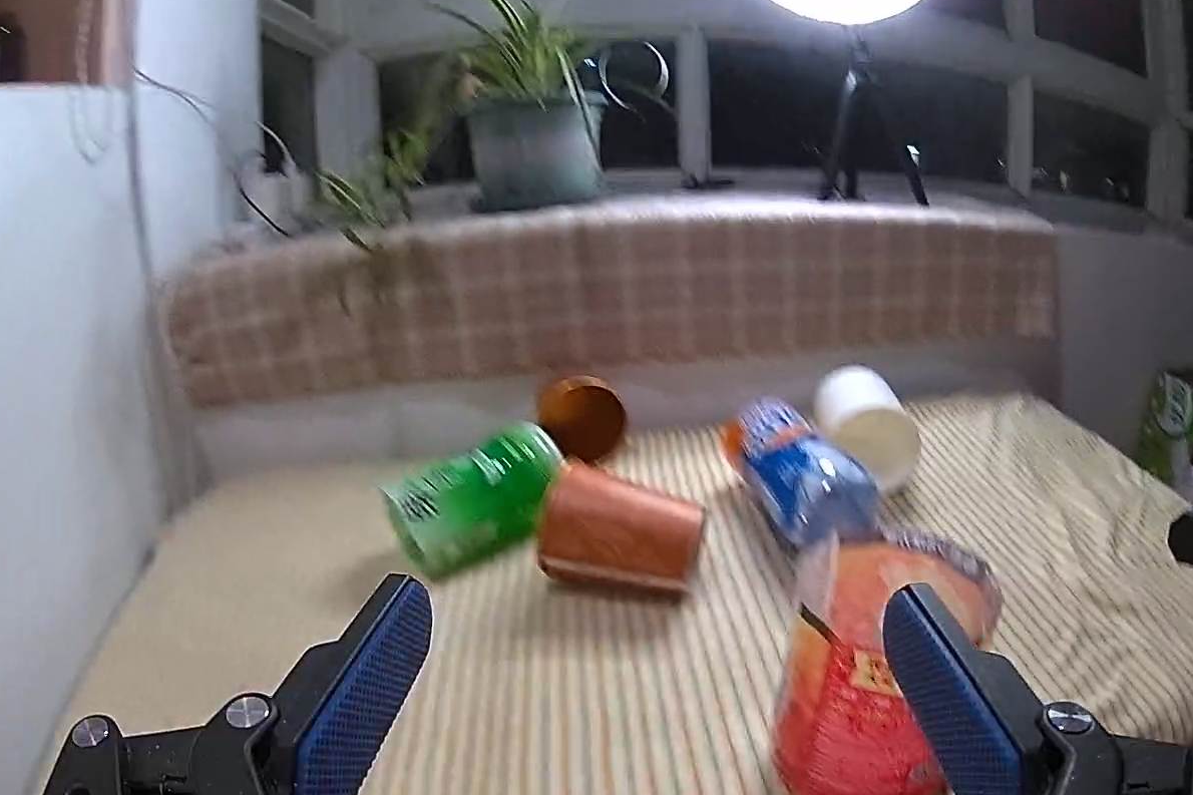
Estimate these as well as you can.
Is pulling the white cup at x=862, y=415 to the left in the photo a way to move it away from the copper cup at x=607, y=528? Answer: no
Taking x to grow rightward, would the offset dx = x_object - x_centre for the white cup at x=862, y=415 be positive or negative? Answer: positive
